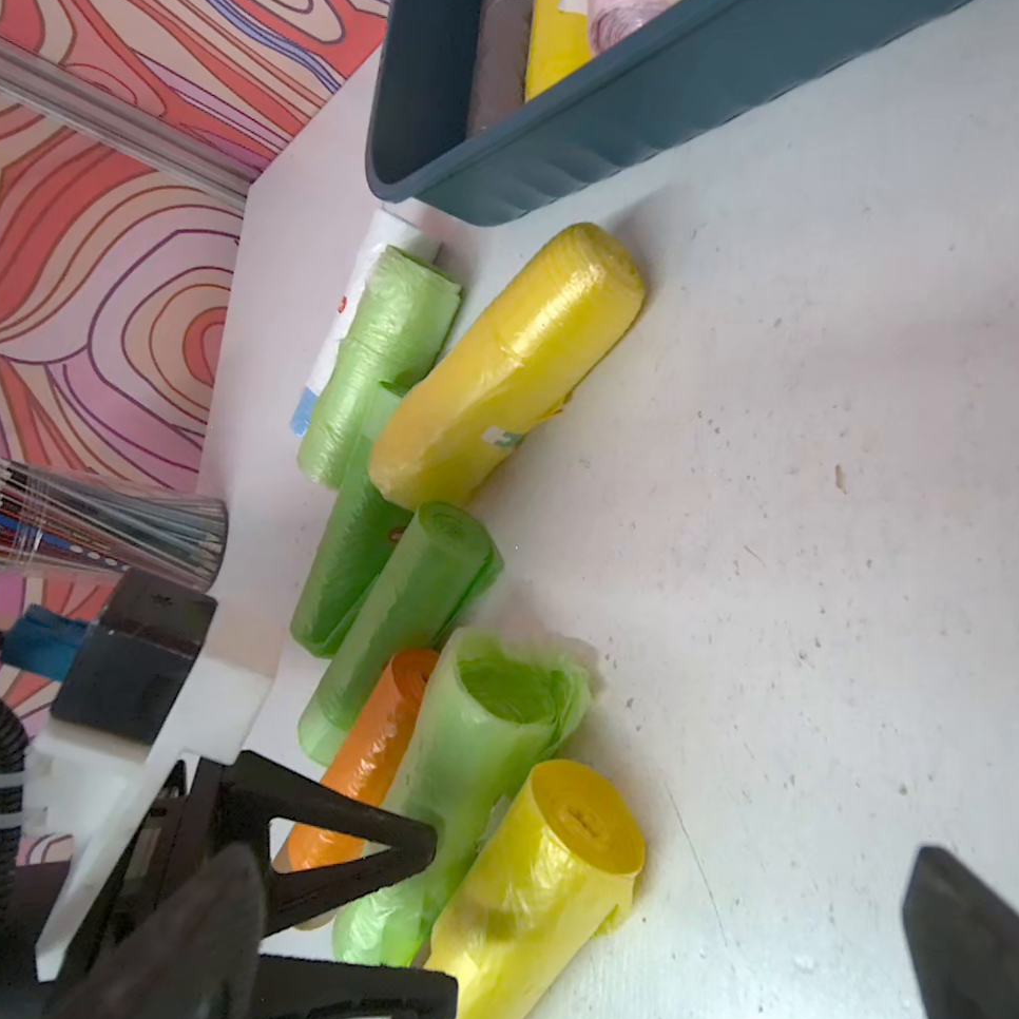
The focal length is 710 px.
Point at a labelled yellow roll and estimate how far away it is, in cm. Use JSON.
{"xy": [548, 890], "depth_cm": 24.4}
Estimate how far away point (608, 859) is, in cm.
24.6
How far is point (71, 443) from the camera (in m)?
0.71
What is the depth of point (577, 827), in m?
0.25
